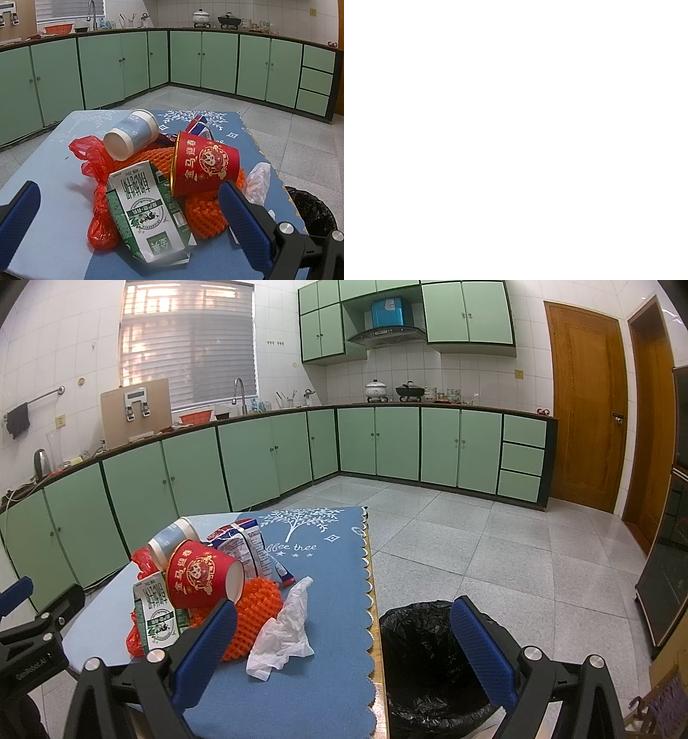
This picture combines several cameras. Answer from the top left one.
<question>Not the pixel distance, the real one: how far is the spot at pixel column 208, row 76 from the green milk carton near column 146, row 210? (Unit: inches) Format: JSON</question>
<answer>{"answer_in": 98.1}</answer>
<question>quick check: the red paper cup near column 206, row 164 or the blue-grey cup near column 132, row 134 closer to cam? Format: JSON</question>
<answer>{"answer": "red paper cup"}</answer>
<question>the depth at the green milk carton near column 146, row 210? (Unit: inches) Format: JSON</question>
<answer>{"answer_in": 10.6}</answer>
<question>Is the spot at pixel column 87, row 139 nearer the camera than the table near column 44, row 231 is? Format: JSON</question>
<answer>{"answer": false}</answer>
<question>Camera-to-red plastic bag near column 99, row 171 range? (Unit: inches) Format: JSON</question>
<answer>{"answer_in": 12.5}</answer>
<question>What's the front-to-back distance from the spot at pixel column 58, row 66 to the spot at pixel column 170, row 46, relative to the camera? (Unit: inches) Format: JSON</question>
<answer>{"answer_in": 45.5}</answer>
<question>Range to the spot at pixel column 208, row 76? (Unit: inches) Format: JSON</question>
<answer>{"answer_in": 100.7}</answer>
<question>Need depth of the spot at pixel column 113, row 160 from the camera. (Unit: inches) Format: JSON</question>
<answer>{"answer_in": 13.3}</answer>
